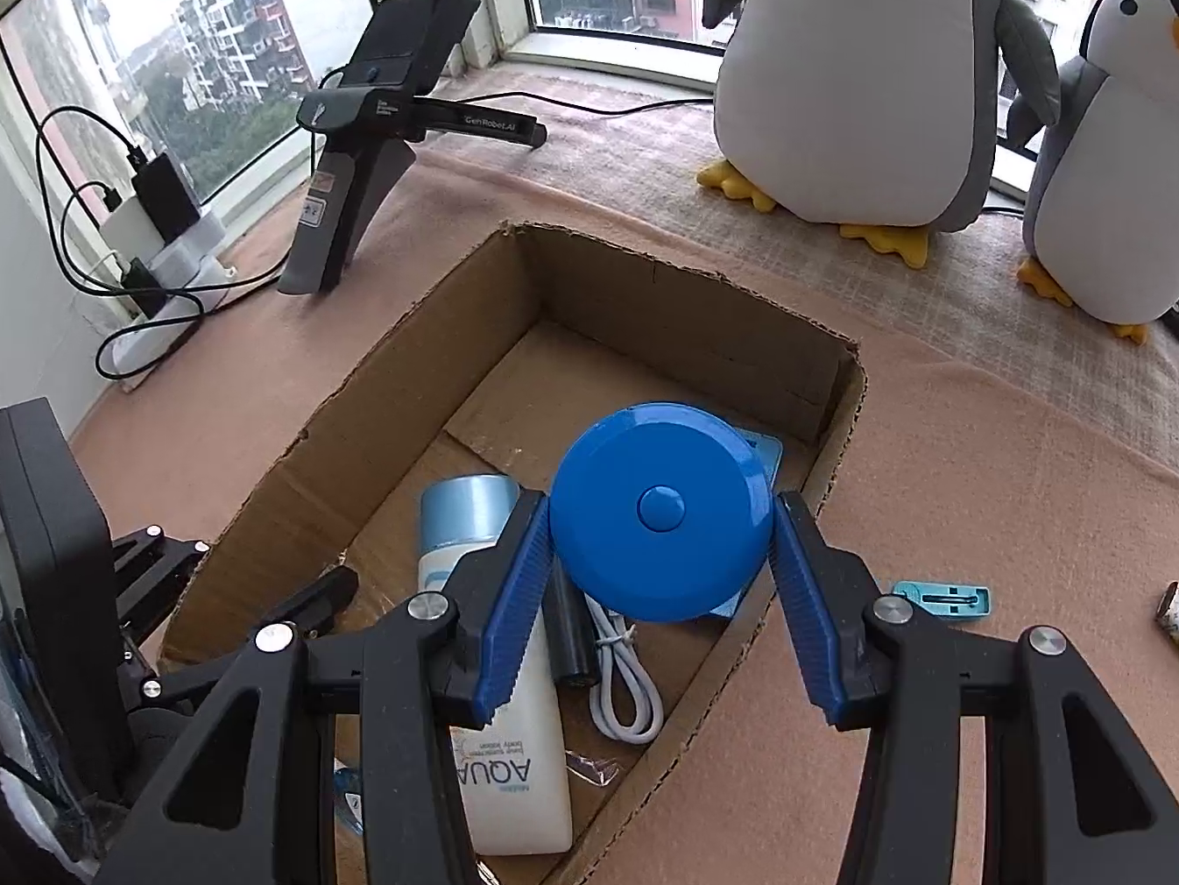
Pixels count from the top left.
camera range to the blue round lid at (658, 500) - 112 millimetres
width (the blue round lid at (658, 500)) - 48 millimetres
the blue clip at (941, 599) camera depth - 166 millimetres
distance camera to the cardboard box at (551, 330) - 268 millimetres
